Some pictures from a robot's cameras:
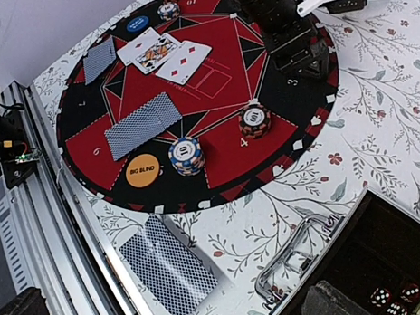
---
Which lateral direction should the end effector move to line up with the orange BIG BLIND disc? left
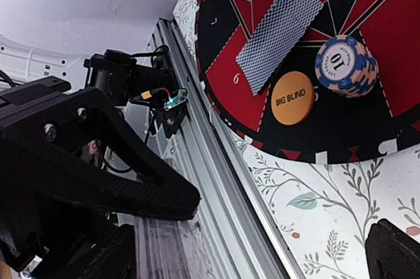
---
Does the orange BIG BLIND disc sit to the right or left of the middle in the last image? right
